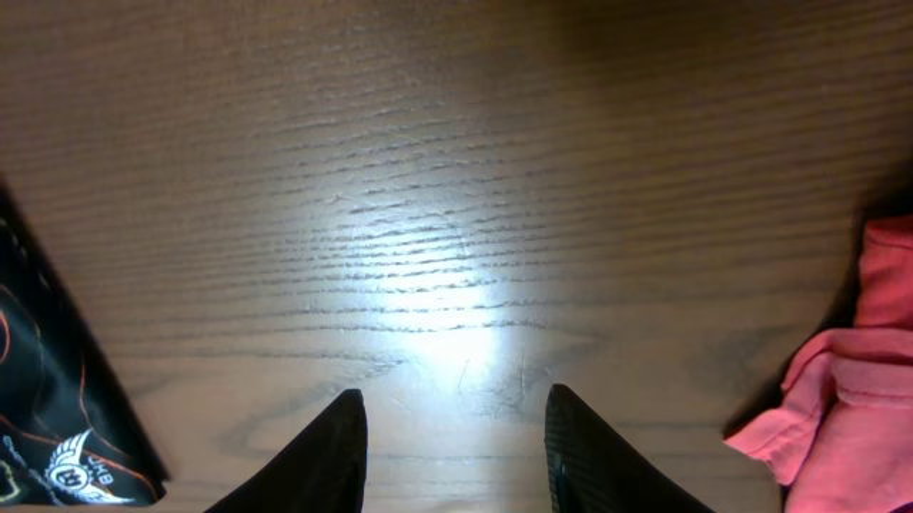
Which vertical edge of the frame is not the closest one to the red cloth @ [832, 441], right or left?
A. left
B. right
A
Does moving the red cloth @ [832, 441] to the image centre require increasing its x-coordinate?
A. no
B. yes
A
